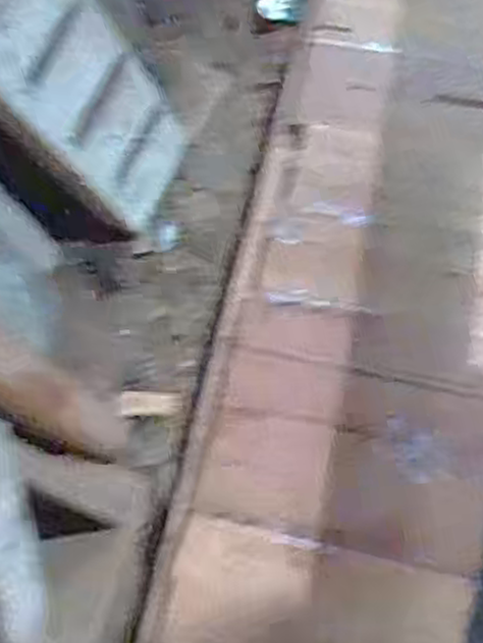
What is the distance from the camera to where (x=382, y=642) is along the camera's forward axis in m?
0.702

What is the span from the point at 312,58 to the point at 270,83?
0.183 ft

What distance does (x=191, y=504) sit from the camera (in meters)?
0.750

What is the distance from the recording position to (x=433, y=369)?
0.773m

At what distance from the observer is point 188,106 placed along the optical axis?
36.06 inches

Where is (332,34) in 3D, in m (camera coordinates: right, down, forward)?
(0.104, -0.328, 0.913)

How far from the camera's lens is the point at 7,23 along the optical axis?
0.667 meters

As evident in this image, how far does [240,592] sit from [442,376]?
0.276 meters

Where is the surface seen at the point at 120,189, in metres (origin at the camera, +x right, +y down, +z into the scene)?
(-0.125, -0.137, 0.835)

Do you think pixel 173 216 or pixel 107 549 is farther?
pixel 173 216

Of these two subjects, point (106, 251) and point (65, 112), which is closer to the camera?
point (65, 112)

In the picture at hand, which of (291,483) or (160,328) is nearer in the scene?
(291,483)

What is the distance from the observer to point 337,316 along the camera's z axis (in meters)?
0.797

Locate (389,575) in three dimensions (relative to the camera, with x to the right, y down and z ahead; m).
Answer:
(0.132, 0.226, 0.716)

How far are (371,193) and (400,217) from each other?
0.132 ft

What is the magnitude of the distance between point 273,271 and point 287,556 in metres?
0.277

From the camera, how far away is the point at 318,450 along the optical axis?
75.7 cm

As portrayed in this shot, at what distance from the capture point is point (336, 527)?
0.737 metres

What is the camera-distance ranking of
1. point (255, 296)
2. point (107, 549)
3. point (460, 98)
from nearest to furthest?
1. point (107, 549)
2. point (255, 296)
3. point (460, 98)

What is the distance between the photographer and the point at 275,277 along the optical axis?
2.664ft

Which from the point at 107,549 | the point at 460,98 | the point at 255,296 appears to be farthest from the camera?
the point at 460,98

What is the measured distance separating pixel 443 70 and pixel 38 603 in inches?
27.65

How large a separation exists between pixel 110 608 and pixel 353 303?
1.200 ft
